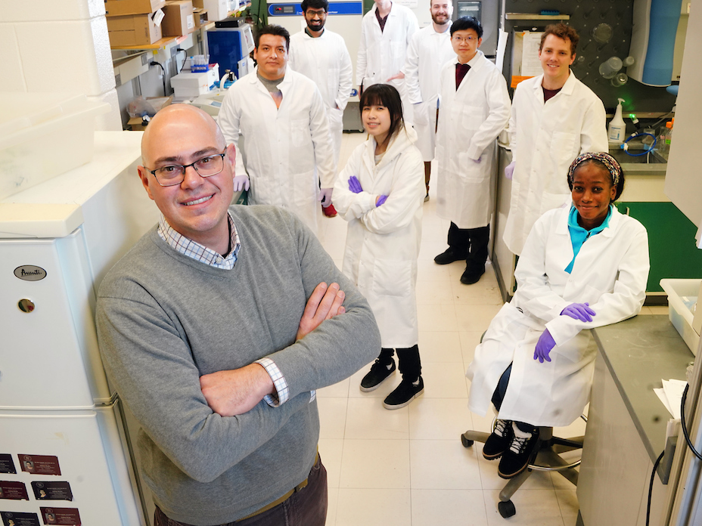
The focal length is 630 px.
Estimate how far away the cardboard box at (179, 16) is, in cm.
379.6
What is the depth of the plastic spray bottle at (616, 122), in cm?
352.9
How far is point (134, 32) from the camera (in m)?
3.246
